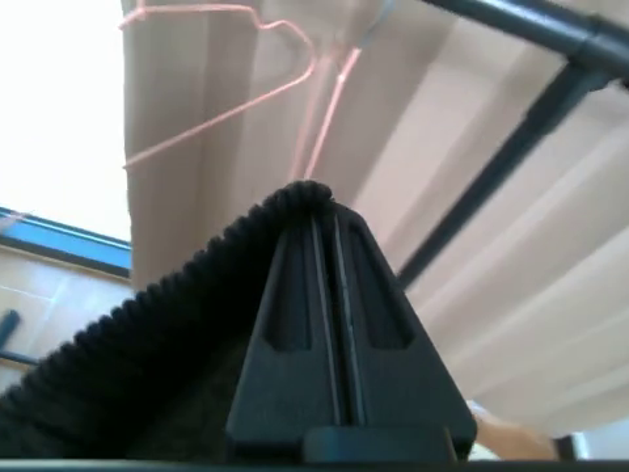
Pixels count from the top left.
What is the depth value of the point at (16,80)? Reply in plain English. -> 35.7 in.
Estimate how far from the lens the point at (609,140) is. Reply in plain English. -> About 22.0 in.
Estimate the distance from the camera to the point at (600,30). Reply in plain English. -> The point at (600,30) sits about 9.3 in away.
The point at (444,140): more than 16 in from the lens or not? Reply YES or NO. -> YES
